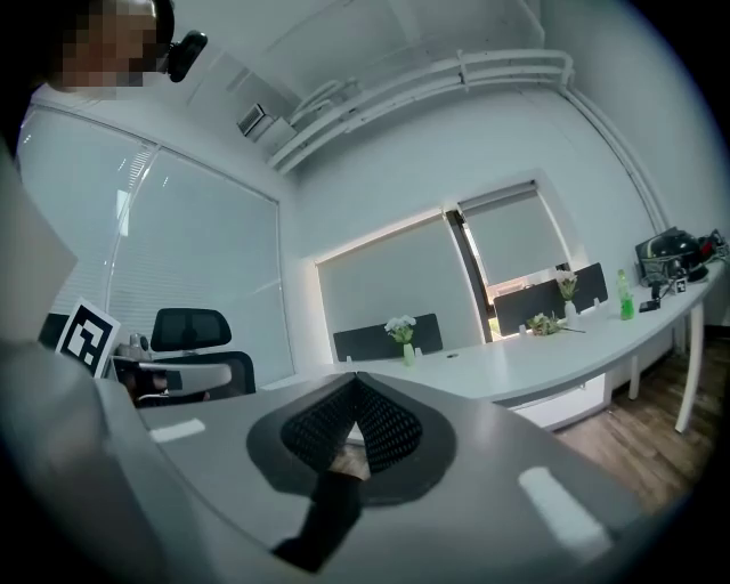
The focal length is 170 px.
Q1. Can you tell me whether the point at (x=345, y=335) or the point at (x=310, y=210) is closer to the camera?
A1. the point at (x=345, y=335)

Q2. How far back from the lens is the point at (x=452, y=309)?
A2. ~1.10 m

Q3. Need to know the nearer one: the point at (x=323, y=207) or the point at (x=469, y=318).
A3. the point at (x=469, y=318)

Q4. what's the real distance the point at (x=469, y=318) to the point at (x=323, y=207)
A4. ~1.55 m

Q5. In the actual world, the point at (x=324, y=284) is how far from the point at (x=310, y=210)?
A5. ~0.77 m

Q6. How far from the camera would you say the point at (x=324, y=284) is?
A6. ~1.61 m

